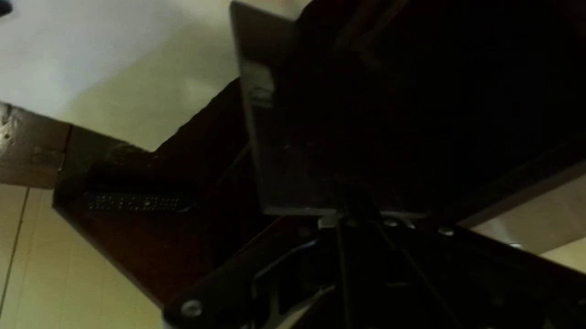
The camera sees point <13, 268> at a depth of 87.2 cm.
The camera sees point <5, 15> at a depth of 30.1 cm.
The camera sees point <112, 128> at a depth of 44.0 cm.
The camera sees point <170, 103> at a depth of 42.3 cm.
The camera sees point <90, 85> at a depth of 37.9 cm.
